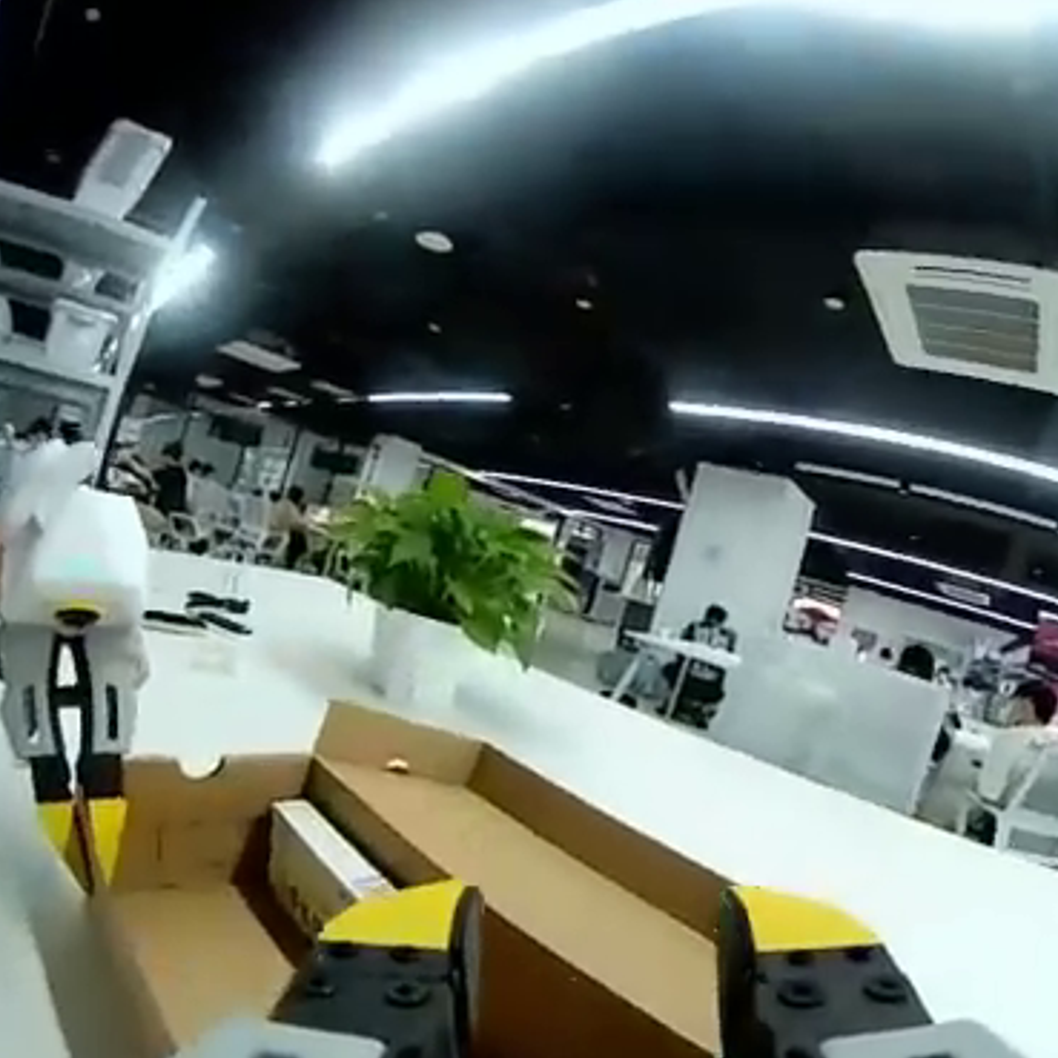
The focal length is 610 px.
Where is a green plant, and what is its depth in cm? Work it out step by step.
Location: (437, 554)
Edges: (417, 614), (490, 508)
Size in pixels = √((490 - 417)² + (614 - 508)²) = 129 px
Actual size ≈ 17.8 cm
Depth = focal length · actual size / size in pixels = 610 · 17.8 / 129 = 84.2 cm
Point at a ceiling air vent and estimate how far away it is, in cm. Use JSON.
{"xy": [993, 322], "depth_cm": 182.2}
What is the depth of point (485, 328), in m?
3.859
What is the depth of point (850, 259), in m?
2.033
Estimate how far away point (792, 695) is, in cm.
120.5
